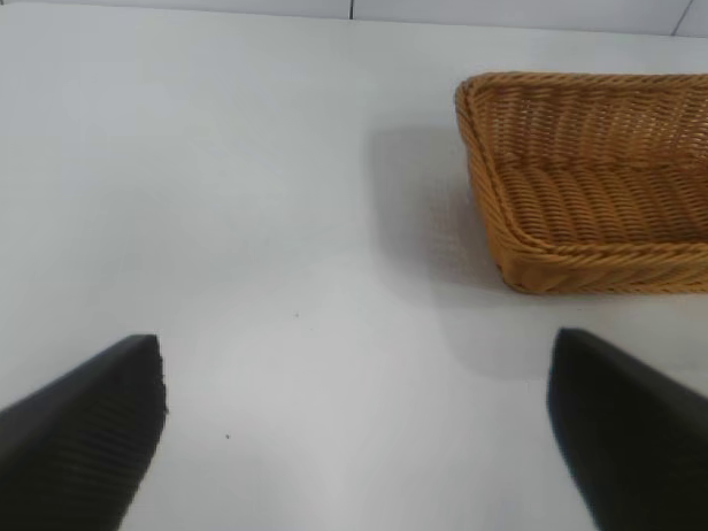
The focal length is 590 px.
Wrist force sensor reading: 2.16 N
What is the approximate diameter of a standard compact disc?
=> About 12 centimetres
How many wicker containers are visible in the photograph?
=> One
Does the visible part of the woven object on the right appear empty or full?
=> Empty
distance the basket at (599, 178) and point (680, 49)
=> approximately 30.6 cm
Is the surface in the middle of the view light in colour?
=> Yes, the surface is light in colour.
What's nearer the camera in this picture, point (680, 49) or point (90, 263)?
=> point (90, 263)
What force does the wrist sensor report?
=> The wrist sensor reports a force of 2.16 N.
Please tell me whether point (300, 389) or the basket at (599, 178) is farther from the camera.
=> the basket at (599, 178)
